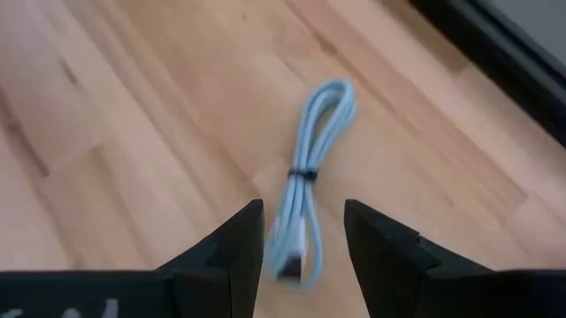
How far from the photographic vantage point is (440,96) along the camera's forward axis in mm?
177

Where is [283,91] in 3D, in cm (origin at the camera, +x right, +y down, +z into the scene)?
(0.2, -4.2, 17.3)

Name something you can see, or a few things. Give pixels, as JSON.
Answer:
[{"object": "light blue-grey cable", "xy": [311, 159]}]

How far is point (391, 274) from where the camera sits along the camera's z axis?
7.2cm

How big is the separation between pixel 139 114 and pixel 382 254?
0.492ft

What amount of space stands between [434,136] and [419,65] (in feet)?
0.16

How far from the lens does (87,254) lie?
0.14 meters

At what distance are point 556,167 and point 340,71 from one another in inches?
5.44

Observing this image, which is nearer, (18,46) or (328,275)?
(328,275)

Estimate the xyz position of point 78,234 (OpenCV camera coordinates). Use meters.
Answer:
(-0.105, 0.039, 0.147)

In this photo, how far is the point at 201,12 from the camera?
18.5cm

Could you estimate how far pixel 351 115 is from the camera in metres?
0.17

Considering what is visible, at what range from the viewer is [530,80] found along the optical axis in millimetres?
170

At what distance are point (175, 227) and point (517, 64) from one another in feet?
0.72

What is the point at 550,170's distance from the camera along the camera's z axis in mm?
164

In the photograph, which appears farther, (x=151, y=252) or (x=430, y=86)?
(x=430, y=86)

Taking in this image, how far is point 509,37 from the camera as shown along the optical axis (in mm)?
173
